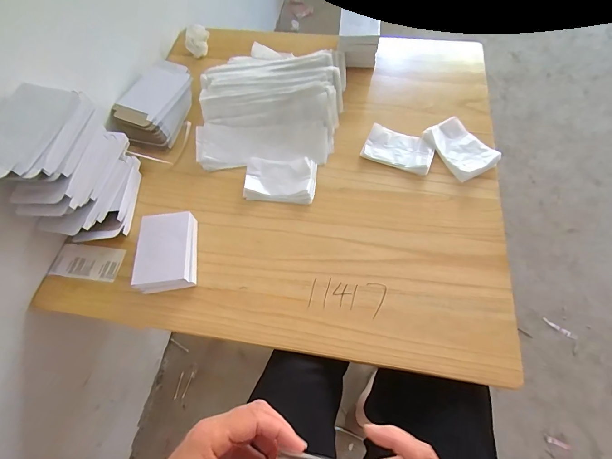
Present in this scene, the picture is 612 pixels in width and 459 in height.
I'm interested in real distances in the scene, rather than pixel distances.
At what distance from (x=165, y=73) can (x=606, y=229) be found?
1.34 m

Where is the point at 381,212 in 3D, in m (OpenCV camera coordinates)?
(0.132, -0.031, 0.551)

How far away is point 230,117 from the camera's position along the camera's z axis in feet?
2.02

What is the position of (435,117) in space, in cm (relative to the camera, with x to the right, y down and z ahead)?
(26.9, -23.2, 65.1)

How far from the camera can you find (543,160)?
111.3 cm

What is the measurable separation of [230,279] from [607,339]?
1029 mm

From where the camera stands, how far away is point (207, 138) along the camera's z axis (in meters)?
0.61

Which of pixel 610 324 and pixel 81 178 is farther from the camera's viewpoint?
pixel 610 324

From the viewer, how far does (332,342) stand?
463 mm

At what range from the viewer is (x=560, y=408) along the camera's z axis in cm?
79.6

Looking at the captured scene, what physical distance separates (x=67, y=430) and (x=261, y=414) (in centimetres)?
59.9

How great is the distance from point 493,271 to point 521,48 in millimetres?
1420

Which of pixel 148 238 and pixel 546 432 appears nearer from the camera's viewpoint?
pixel 148 238

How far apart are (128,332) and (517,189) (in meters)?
1.26

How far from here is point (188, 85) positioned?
665mm

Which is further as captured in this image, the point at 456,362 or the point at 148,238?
the point at 148,238

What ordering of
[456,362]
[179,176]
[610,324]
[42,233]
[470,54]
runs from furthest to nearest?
[610,324], [470,54], [179,176], [42,233], [456,362]

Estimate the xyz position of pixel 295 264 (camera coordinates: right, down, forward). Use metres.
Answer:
(-0.018, 0.059, 0.530)

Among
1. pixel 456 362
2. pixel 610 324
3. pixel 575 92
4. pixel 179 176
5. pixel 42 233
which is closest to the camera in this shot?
pixel 456 362

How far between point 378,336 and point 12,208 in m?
0.56

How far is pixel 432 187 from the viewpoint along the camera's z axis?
1.873ft

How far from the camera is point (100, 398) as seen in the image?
2.213 feet

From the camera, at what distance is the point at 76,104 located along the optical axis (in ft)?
1.44
